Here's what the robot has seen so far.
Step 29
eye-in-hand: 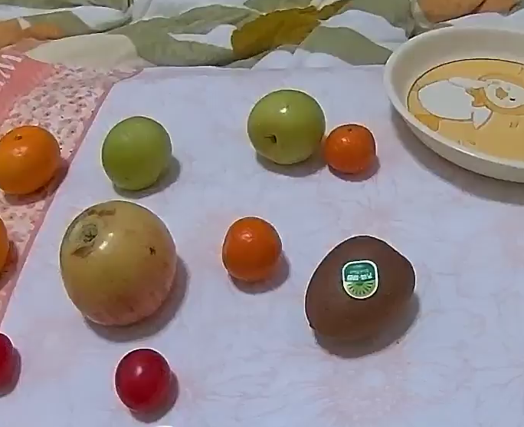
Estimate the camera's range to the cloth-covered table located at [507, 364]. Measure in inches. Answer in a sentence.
I'd estimate 11.3 inches.

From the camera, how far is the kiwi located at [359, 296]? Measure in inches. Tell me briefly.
Somewhere near 11.3 inches.

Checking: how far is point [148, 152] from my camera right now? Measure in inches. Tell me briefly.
Somewhere near 15.9 inches.

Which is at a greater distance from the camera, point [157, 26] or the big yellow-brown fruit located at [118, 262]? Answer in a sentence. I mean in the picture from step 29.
I'd go with point [157, 26].

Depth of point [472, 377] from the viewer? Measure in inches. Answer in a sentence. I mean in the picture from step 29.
Point [472, 377] sits about 11.2 inches away.

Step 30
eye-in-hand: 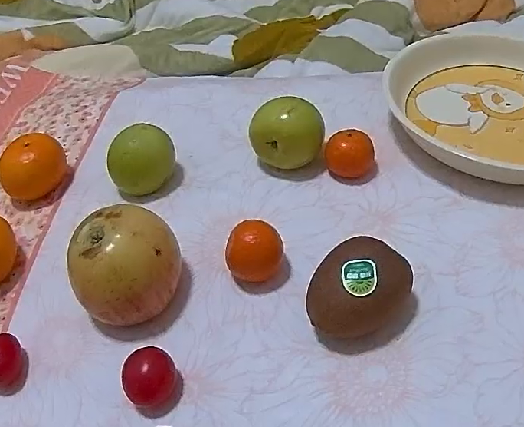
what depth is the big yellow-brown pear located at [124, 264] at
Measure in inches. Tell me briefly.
12.6 inches or so.

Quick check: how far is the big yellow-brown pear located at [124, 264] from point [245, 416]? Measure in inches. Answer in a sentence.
The distance is about 4.3 inches.

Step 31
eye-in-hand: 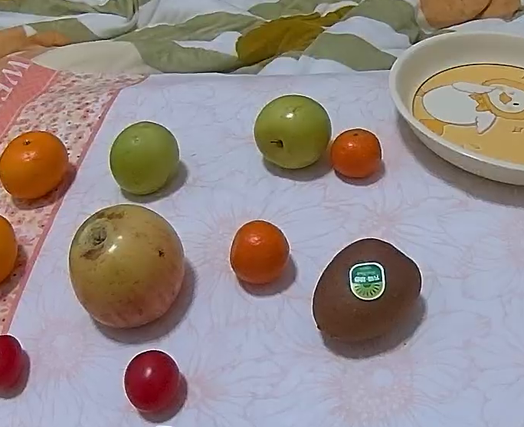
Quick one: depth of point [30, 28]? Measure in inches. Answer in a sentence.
It's 41.2 inches away.

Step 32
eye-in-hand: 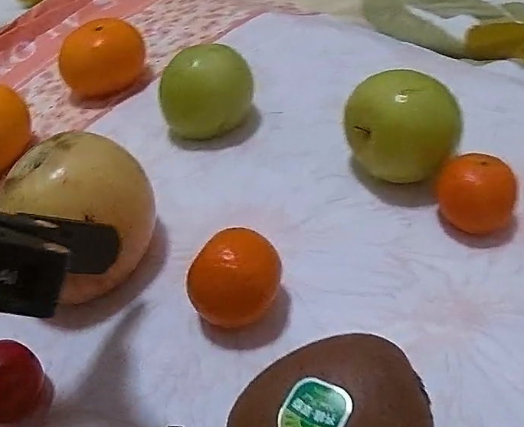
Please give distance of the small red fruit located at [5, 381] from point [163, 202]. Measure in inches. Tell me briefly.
Just about 4.8 inches.

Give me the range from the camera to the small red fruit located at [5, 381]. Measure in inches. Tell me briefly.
Approximately 7.6 inches.

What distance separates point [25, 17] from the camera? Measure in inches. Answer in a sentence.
I'd estimate 18.0 inches.

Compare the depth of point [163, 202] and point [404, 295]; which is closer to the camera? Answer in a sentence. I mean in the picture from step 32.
Point [404, 295] sits closer.

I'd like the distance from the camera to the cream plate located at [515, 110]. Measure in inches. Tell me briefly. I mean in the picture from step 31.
17.2 inches, roughly.

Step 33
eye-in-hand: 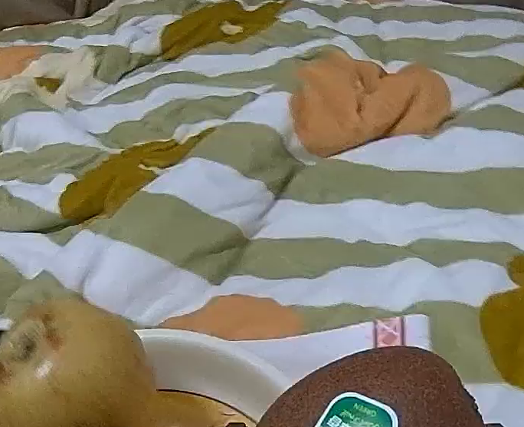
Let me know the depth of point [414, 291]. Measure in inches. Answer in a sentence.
Its depth is about 19.0 inches.

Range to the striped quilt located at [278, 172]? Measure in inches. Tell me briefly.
Looks like 27.6 inches.

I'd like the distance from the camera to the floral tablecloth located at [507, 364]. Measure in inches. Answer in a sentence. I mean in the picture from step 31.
That's 11.4 inches.

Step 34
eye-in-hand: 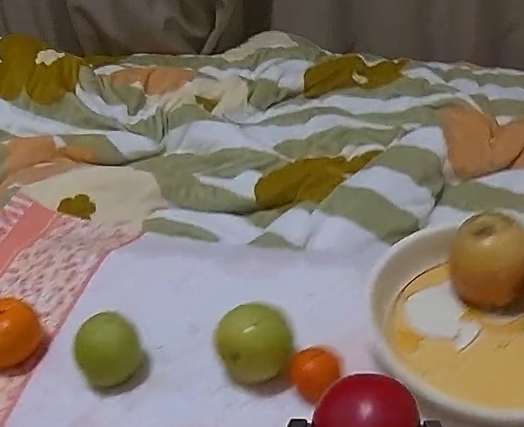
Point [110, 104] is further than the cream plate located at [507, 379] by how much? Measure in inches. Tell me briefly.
Looks like 32.8 inches.

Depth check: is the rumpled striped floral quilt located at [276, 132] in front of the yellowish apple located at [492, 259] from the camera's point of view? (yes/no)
No

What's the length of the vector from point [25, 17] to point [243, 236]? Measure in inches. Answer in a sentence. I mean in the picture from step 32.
I'd say 14.5 inches.

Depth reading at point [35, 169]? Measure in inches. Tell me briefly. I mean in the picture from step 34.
Looks like 41.4 inches.

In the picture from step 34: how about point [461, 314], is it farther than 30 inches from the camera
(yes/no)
No

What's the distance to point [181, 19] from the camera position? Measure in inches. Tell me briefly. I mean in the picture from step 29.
Looks like 38.8 inches.

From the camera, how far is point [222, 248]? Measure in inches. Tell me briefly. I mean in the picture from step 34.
Looks like 21.4 inches.

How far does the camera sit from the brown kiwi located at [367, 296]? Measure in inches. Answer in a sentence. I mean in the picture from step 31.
That's 11.5 inches.

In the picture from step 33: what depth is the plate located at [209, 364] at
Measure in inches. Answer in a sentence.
That's 10.6 inches.

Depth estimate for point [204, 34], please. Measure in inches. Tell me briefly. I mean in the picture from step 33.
Approximately 41.6 inches.

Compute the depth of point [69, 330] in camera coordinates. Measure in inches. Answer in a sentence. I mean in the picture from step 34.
Its depth is about 18.2 inches.

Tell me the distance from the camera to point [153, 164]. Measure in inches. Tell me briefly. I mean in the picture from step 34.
Roughly 43.0 inches.

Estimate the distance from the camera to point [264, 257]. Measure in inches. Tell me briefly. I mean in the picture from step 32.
Around 8.2 inches.

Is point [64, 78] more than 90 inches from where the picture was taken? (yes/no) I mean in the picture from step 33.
No

